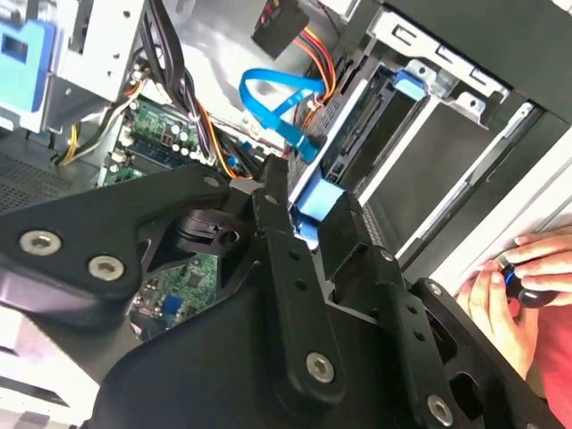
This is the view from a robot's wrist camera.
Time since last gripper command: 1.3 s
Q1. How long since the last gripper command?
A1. The last gripper command was 1.3 s ago.

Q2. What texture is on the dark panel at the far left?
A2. Small perforated holes

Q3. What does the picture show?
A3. A black robotic gripper is held over an open computer case, with a person's hands at the right edge.

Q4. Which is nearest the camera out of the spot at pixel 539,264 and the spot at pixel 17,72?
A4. the spot at pixel 17,72

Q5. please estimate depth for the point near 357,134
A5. 20.9 cm

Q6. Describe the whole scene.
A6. An open computer case fills most of the view, with green circuit boards, bundled wires and blue plastic parts inside. A black gripper with silver screws reaches in from the bottom. At the right, a person in red holds a dark object in their hands.

